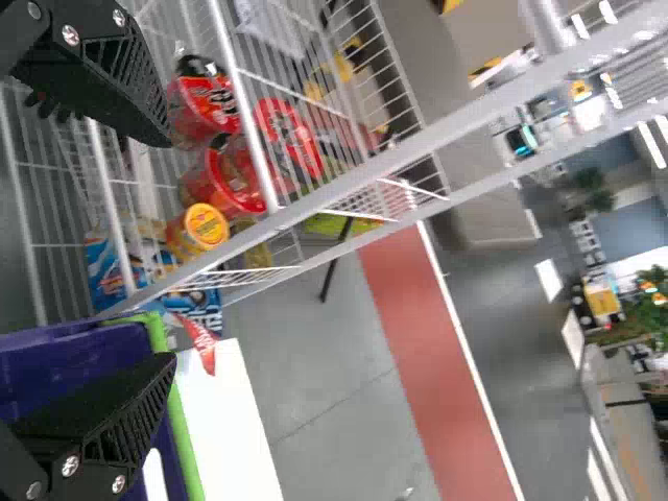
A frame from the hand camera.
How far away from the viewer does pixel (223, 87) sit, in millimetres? 688 millimetres.
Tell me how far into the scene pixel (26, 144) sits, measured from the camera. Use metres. 0.806 metres.
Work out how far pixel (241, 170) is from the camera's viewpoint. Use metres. 0.580 metres.
